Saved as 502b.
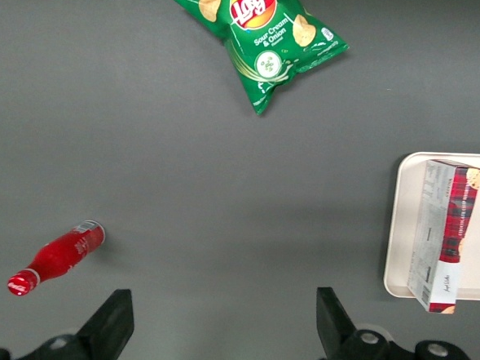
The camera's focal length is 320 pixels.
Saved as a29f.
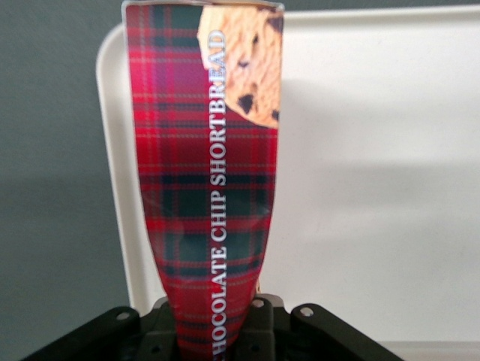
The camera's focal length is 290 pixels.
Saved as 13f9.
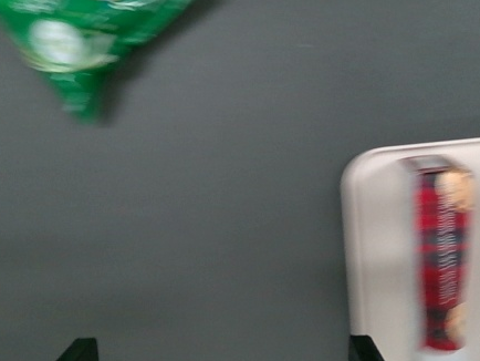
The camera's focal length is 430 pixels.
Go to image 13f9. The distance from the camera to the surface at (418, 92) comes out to 0.37 metres.
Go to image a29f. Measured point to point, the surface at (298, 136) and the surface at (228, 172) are 0.14 metres apart.
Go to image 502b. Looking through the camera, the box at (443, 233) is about 0.47 metres away.
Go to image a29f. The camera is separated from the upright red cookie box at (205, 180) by 0.07 metres.
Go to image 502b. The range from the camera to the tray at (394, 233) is 0.55 metres.
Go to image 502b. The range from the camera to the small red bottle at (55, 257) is 0.44 metres.
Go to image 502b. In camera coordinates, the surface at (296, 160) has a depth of 0.53 metres.
